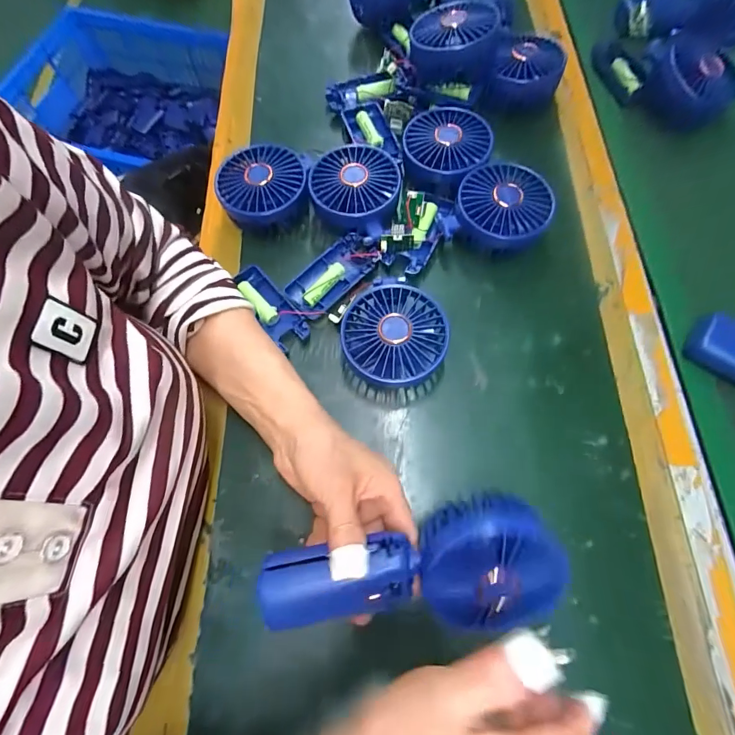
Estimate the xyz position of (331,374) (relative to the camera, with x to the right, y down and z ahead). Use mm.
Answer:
(-32, 6, 347)

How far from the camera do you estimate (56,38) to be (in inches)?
46.78

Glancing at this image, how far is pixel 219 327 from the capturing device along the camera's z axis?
0.301m

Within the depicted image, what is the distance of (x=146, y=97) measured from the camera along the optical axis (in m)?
1.205

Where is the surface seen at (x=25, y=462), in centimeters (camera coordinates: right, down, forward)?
(-13.6, 3.8, 15.7)

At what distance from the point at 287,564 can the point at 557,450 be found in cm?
22.5

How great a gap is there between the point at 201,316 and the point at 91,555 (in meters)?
0.167

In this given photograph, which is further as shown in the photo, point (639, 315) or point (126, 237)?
point (639, 315)

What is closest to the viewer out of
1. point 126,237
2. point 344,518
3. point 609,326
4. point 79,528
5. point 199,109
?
point 79,528

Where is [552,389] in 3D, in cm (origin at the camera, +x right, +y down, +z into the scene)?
(15.7, 1.8, 33.7)

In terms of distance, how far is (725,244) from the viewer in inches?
25.12

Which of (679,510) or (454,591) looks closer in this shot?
(454,591)

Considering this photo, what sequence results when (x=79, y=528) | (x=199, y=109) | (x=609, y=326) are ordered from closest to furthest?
(x=79, y=528) → (x=609, y=326) → (x=199, y=109)

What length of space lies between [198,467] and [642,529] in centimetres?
33.0

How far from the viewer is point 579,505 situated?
30.6 centimetres

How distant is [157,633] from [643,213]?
0.800 m

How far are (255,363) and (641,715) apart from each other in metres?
0.354

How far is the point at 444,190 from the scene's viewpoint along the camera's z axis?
15.52 inches

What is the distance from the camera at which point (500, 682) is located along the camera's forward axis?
176 mm

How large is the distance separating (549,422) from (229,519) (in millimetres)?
271

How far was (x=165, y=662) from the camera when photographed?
27.4 centimetres

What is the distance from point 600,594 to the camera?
286 millimetres
